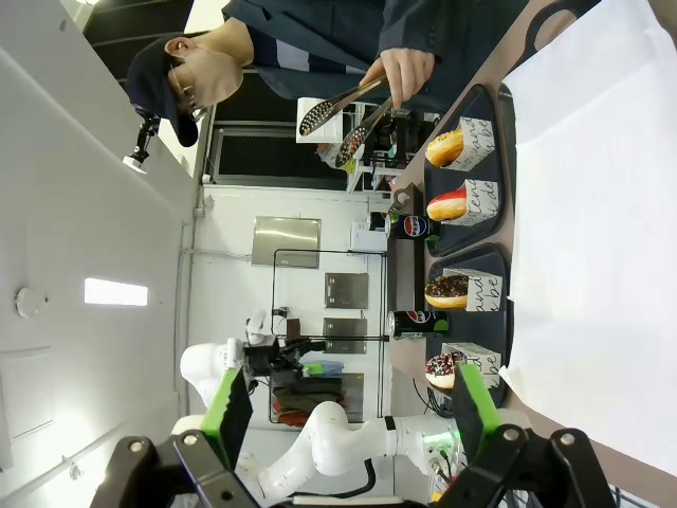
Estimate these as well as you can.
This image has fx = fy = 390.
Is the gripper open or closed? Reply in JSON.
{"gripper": "open"}

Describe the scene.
The image is turned sideways and shows a bright room with white walls, where a person in a dark cap and a face mask holds tongs over a table. On the table are dark trays with donuts in printed paper wrappers, some drink cans and a large white sheet. White robot arms are also visible, and black gripper fingers with green parts are at the edge of the view.

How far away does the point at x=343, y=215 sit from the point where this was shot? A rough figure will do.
413 centimeters

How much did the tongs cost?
Can't tell from the photo.

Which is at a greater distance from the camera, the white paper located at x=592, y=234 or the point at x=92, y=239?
The point at x=92, y=239

